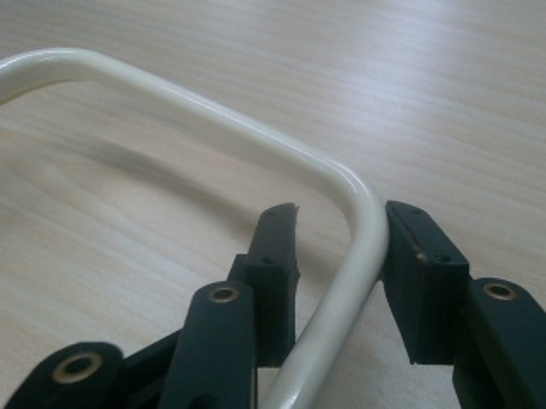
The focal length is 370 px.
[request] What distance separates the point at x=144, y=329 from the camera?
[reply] The scene depth at the point at x=144, y=329 is 0.133 m.
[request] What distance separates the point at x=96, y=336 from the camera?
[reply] The scene depth at the point at x=96, y=336 is 0.133 m.
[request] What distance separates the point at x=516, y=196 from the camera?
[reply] The scene depth at the point at x=516, y=196 is 0.161 m.
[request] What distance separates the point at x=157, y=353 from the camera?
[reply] The scene depth at the point at x=157, y=353 is 0.065 m.
